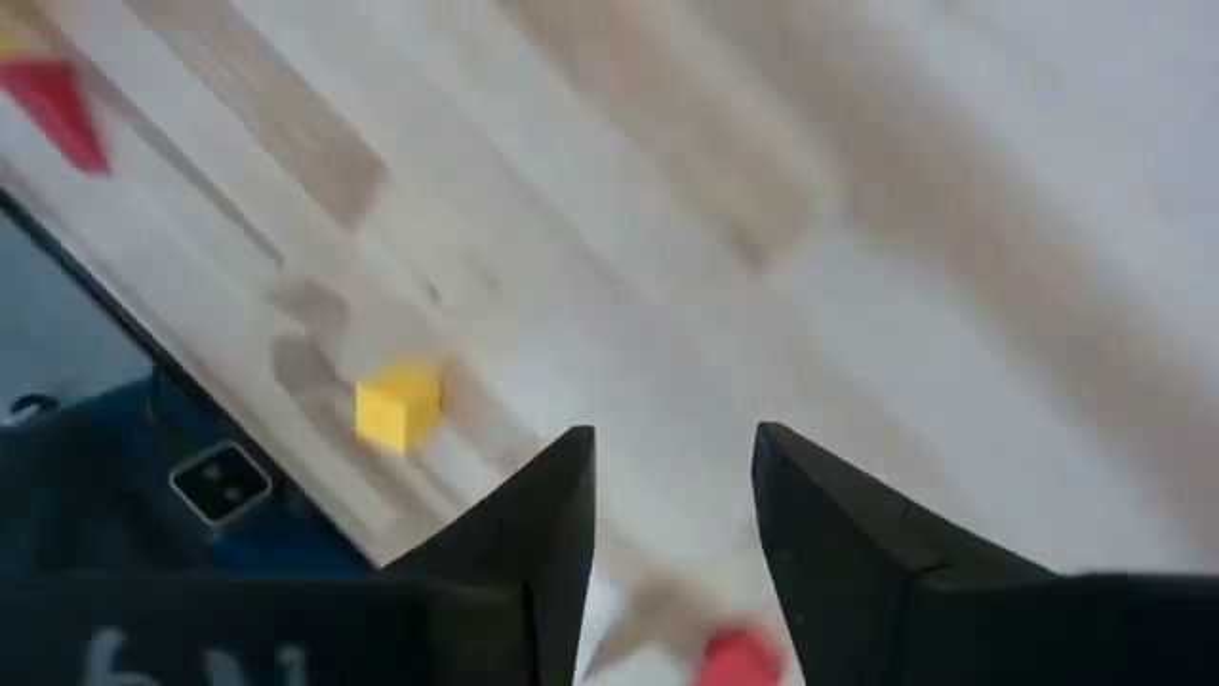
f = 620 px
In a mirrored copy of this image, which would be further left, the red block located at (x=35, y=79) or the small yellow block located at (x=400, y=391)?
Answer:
the small yellow block
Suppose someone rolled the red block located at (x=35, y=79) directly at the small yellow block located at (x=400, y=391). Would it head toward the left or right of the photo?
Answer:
right
